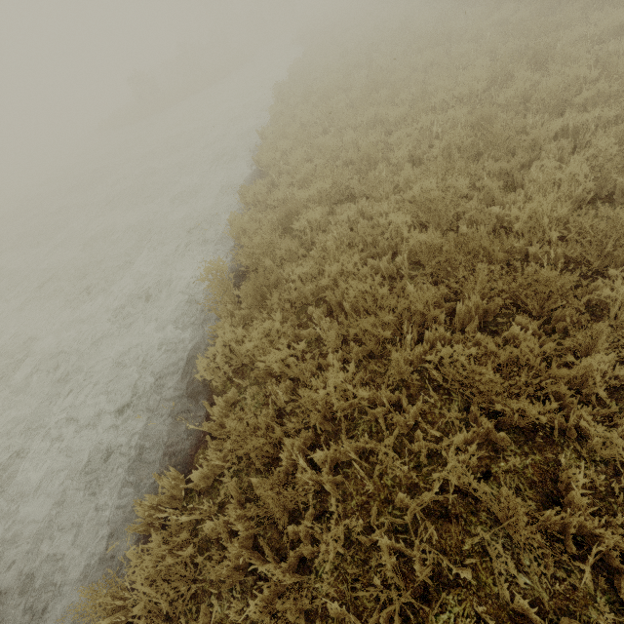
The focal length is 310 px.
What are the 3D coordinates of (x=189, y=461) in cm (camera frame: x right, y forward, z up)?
(-149, 379, -182)

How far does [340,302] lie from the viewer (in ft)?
14.4

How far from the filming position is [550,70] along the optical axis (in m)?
6.69

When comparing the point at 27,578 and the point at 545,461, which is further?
the point at 27,578

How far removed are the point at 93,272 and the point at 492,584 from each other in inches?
414

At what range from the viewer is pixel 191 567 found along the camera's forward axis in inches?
112

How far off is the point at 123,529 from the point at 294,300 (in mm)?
3440

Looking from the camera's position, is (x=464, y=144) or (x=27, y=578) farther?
(x=464, y=144)

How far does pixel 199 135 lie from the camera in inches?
632

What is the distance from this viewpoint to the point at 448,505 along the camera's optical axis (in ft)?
8.79

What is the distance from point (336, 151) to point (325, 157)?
713 mm

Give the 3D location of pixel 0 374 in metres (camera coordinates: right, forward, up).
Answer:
(-6.83, 6.84, -1.38)

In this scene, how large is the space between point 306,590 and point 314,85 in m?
15.5

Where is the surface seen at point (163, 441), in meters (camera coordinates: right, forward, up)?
(-2.00, 4.20, -1.74)

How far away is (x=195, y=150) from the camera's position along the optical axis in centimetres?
1416

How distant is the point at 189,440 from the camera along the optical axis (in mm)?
4020

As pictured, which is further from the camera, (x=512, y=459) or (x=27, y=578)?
(x=27, y=578)

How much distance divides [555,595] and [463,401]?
1.48 metres

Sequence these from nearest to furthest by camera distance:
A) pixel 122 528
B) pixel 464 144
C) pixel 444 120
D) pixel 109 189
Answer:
pixel 122 528 → pixel 464 144 → pixel 444 120 → pixel 109 189

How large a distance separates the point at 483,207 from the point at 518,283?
185 cm

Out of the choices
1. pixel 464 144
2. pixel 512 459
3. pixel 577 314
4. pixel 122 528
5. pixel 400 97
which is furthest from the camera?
pixel 400 97

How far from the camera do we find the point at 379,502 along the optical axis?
2.86 meters
